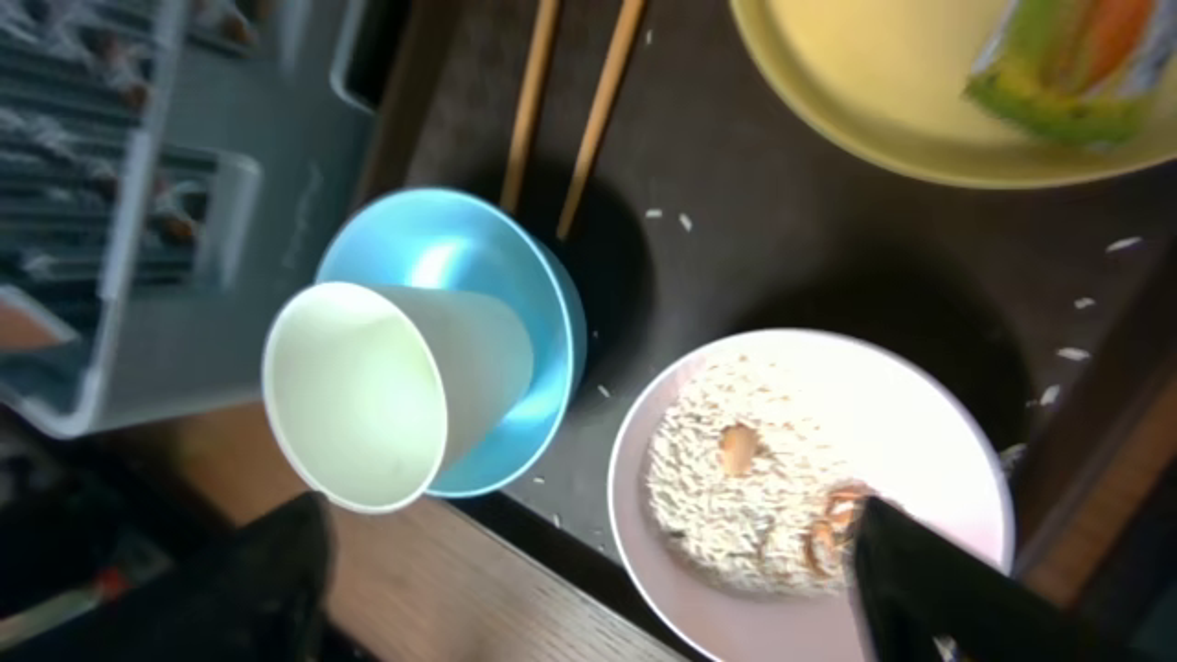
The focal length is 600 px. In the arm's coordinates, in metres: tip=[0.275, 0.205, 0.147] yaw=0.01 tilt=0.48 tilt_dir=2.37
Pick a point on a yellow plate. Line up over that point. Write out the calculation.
Yellow plate: pixel (865, 61)
Going straight down, the gripper lands at: (715, 388)
Gap right in the picture ~ 0.048 m
Gap up in the picture ~ 0.117 m
Picture right, in the arm's axes = (cos(yaw), sin(yaw)) = (cos(0.01), sin(0.01)) = (1.000, 0.010)
Picture up, in the arm's axes = (-sin(yaw), cos(yaw)) = (-0.010, 1.000)
Move = gap right * picture right + gap up * picture up = 0.048 * (1.000, 0.010) + 0.117 * (-0.010, 1.000) = (0.047, 0.117) m
New position = tip + move = (0.275, 0.205) + (0.047, 0.117) = (0.322, 0.322) m
Distance to move = sqrt(0.047**2 + 0.117**2) = 0.126 m
Lined up already (within 0.02 m)? 0.126 >= 0.02, so no
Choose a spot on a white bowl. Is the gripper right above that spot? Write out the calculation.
White bowl: pixel (916, 449)
Going straight down, the gripper lands at: (715, 388)
Gap right in the picture ~ 0.067 m
Gap up in the picture ~ -0.013 m
Picture right, in the arm's axes = (cos(yaw), sin(yaw)) = (cos(0.01), sin(0.01)) = (1.000, 0.010)
Picture up, in the arm's axes = (-sin(yaw), cos(yaw)) = (-0.010, 1.000)
Move = gap right * picture right + gap up * picture up = 0.067 * (1.000, 0.010) + (-0.013) * (-0.010, 1.000) = (0.067, -0.012) m
New position = tip + move = (0.275, 0.205) + (0.067, -0.012) = (0.342, 0.193) m
Distance to move = sqrt(0.067**2 + (-0.012)**2) = 0.068 m
Lined up (within 0.02 m)? 0.068 >= 0.02, so no
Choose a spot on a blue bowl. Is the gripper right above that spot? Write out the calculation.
Blue bowl: pixel (427, 238)
Going straight down, the gripper lands at: (715, 388)
Gap right in the picture ~ -0.117 m
Gap up in the picture ~ 0.058 m
Picture right, in the arm's axes = (cos(yaw), sin(yaw)) = (cos(0.01), sin(0.01)) = (1.000, 0.010)
Picture up, in the arm's axes = (-sin(yaw), cos(yaw)) = (-0.010, 1.000)
Move = gap right * picture right + gap up * picture up = -0.117 * (1.000, 0.010) + 0.058 * (-0.010, 1.000) = (-0.118, 0.057) m
New position = tip + move = (0.275, 0.205) + (-0.118, 0.057) = (0.157, 0.262) m
Distance to move = sqrt((-0.118)**2 + 0.057**2) = 0.131 m
Lined up (within 0.02 m)? 0.131 >= 0.02, so no
